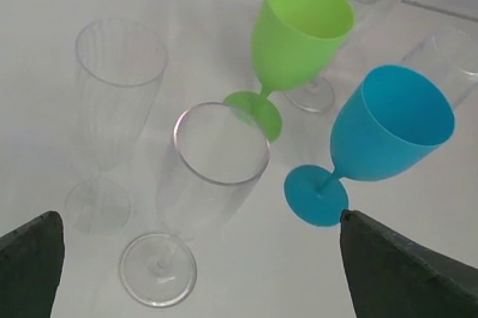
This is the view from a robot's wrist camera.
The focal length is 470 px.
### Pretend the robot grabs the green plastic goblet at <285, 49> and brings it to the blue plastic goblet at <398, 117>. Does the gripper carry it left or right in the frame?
right

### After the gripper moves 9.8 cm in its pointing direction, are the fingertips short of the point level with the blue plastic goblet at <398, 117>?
yes

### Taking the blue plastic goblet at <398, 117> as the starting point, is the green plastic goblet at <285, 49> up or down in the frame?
up

